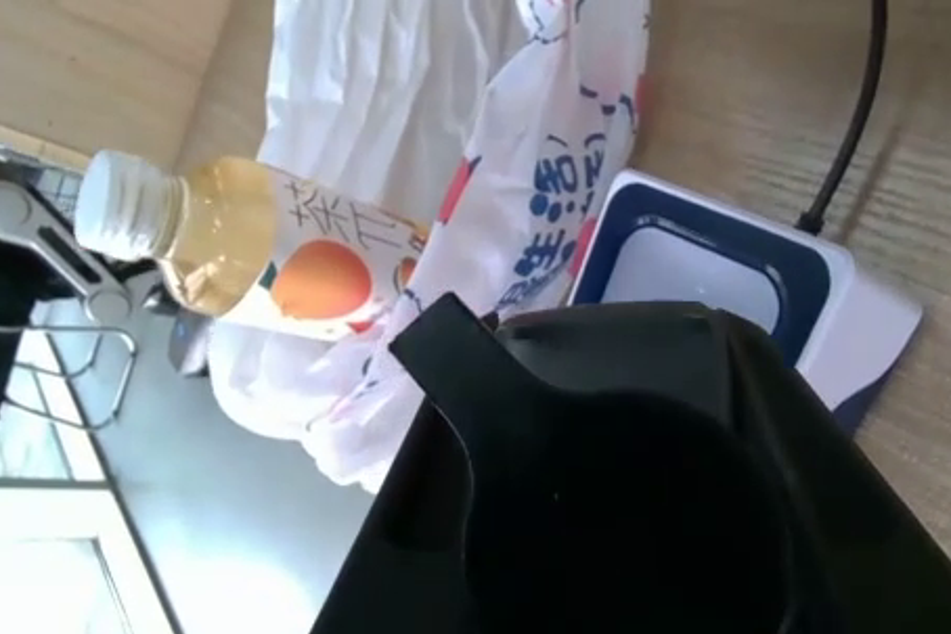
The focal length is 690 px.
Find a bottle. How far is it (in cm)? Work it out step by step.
Pixel: (285, 258)
Opposite edges: (214, 316), (269, 168)
Size in pixels = sqrt((269 - 214)^2 + (316 - 168)^2) = 158 px
True size: about 6.6 cm
Distance = focal length * true size / size in pixels = 690 * 6.6 / 158 = 28.8 cm
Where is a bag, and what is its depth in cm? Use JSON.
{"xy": [556, 122], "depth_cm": 26.6}
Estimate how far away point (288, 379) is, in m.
0.332
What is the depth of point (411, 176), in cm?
40.6
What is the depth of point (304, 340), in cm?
33.6
